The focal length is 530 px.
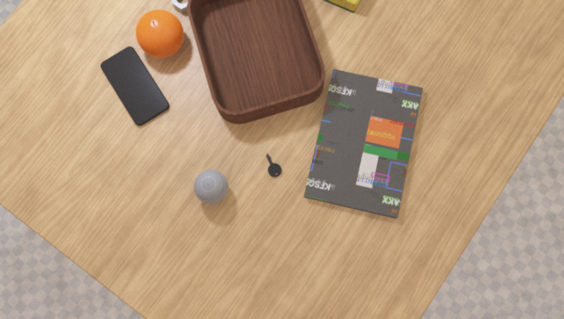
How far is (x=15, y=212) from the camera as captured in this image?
2.991ft

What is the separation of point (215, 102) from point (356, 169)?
259 millimetres

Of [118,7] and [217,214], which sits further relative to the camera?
[118,7]

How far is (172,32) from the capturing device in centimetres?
90.4

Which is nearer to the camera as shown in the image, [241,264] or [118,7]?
[241,264]

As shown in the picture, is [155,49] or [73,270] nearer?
[155,49]

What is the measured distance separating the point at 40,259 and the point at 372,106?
1.297 metres

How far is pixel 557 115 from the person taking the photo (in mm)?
1760

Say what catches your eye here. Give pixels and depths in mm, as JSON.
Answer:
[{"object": "phone", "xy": [134, 86], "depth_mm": 945}, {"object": "book", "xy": [364, 143], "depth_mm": 902}, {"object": "key", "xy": [273, 167], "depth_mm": 908}, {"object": "ball", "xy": [211, 187], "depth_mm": 852}]

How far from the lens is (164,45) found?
2.971 ft

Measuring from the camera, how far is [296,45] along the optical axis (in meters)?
0.956

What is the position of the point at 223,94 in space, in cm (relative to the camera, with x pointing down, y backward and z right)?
(-11.5, -94.1, -10.3)

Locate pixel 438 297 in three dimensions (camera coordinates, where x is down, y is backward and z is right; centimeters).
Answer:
(42.6, -164.8, 48.3)

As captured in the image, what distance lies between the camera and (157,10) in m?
0.910

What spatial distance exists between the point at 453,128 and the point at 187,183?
1.525ft

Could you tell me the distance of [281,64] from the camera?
94.9 centimetres

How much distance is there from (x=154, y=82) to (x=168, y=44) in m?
0.077

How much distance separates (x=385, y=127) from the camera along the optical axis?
907mm
